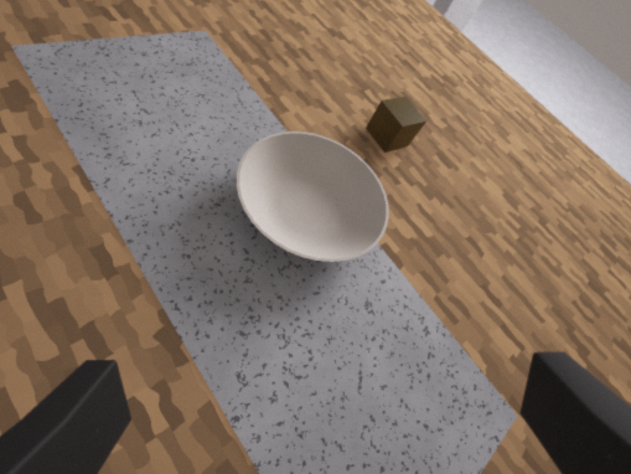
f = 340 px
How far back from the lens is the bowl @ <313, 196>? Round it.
0.41 m

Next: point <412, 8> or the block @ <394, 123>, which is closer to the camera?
The block @ <394, 123>

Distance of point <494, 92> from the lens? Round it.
0.72 m

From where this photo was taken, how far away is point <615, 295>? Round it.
0.51 m

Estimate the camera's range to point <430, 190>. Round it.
0.49 m

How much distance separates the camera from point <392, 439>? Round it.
0.30 m

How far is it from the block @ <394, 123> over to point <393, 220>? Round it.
0.14 m

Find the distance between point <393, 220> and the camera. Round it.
0.44 m

